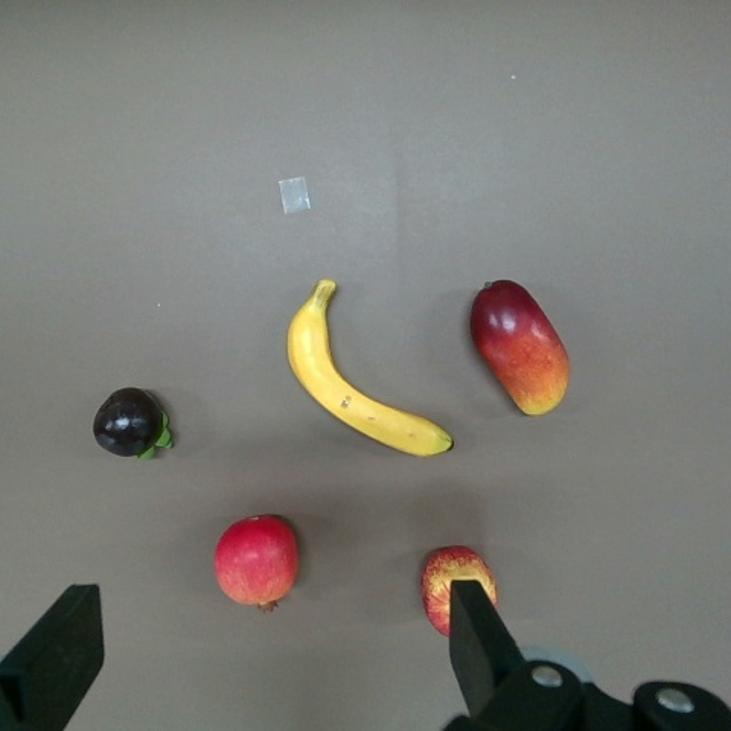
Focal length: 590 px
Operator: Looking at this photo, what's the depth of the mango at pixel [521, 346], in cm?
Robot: Somewhere near 48.2 centimeters.
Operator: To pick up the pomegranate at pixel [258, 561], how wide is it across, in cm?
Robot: The pomegranate at pixel [258, 561]: about 7.5 centimeters.
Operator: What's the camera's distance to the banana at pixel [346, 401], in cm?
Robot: Roughly 51.6 centimeters.
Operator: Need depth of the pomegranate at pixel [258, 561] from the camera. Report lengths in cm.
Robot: I'd say 51.4 centimeters.
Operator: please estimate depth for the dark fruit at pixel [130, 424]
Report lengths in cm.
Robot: It's 52.0 centimeters away.
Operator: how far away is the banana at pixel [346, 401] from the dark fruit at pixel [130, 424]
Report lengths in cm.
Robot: Best guess: 19.1 centimeters.
